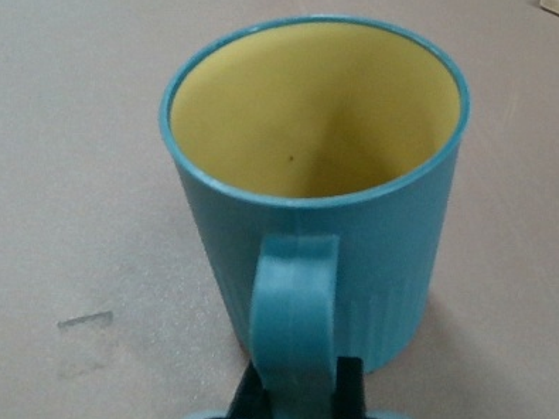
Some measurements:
1. Which of the handle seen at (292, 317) or the cup would a compact lightbox less easily hold for photographing? Answer in JSON.
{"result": "the cup"}
2. Should the robot plan a narrower path for the handle than for the cup? Answer in JSON.
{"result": "yes"}
3. In a y-up frame laid over the photo, is the y component of the offset vector from the handle toward the cup negative or positive? Answer in JSON.
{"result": "positive"}
4. If a depth cutoff kept only the closer of the cup and the handle, would the cup be kept? Answer in JSON.
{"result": "no"}
